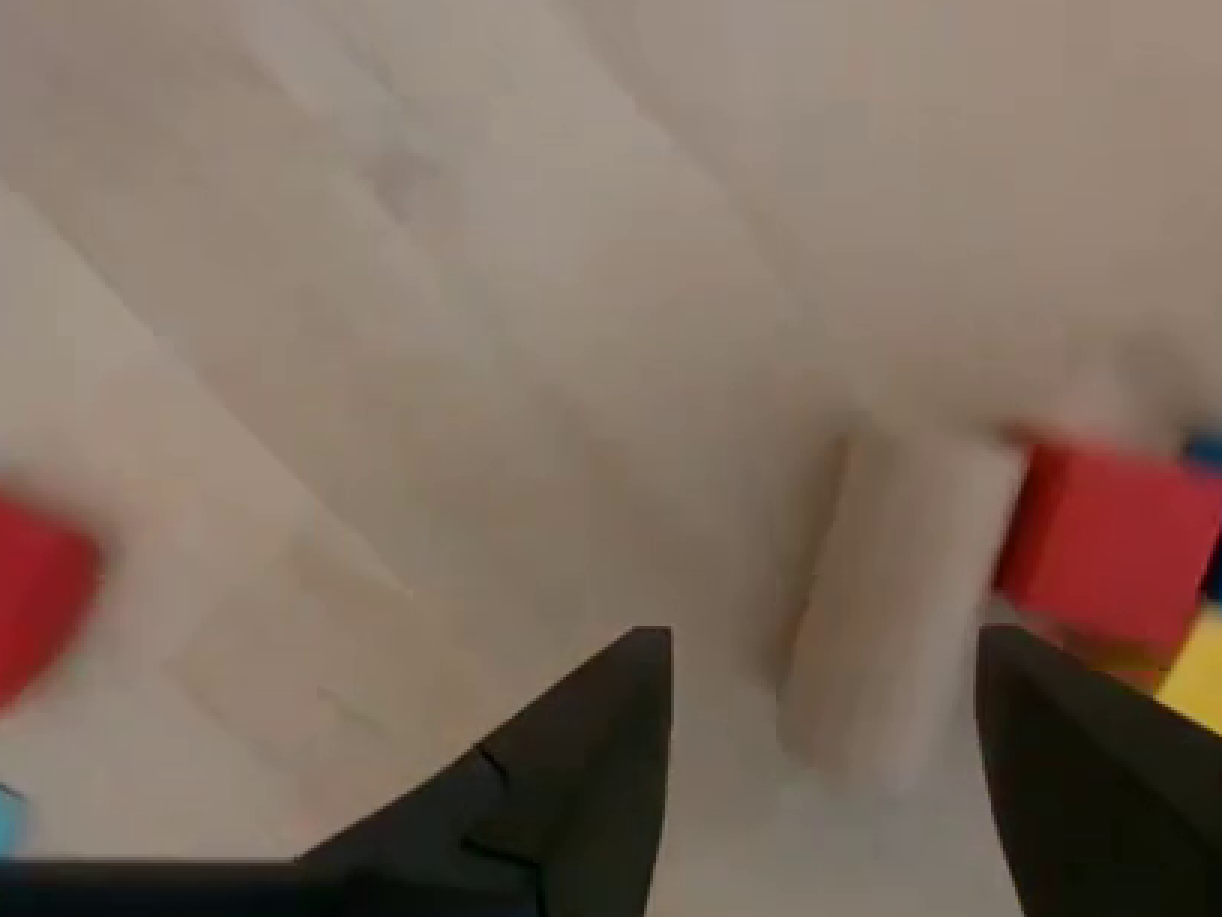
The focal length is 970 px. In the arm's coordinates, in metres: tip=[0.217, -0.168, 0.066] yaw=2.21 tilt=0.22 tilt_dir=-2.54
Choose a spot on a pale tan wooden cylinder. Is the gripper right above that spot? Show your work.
Pale tan wooden cylinder: at (929, 477)
Where the gripper would land: (782, 540)
Error right in the image ≈ 0.021 m
Error up in the image ≈ 0.015 m
Image right, in the arm's axes = (cos(yaw), sin(yaw)) = (cos(2.21), sin(2.21)) = (-0.597, 0.803)
Image up, in the arm's axes = (-sin(yaw), cos(yaw)) = (-0.803, -0.597)
Move = error right · image right + error up · image up = 0.021 · (-0.597, 0.803) + 0.015 · (-0.803, -0.597) = (-0.025, 0.008) m
Target = tip + move = (0.217, -0.168) + (-0.025, 0.008) = (0.192, -0.160) m
Distance to move = √((-0.025)² + 0.008²) = 0.026 m
Lined up (within 0.02 m)? 0.026 ≥ 0.02, so no
